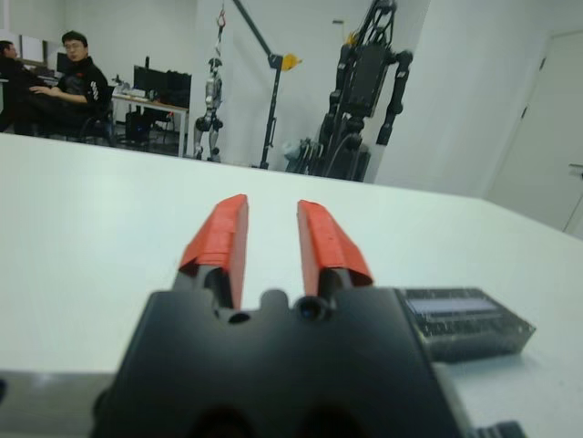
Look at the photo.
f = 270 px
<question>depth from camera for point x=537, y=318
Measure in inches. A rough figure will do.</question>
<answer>I'd estimate 10in.</answer>
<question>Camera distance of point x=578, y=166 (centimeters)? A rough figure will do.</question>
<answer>139cm, roughly.</answer>
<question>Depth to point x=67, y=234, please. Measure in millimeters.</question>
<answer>Its depth is about 291mm.</answer>
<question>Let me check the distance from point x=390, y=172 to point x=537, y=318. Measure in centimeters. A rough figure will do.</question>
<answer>Estimated: 200cm.</answer>
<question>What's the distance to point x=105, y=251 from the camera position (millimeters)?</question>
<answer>270mm from the camera.</answer>
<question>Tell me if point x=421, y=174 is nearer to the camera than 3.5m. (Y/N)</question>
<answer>Y</answer>
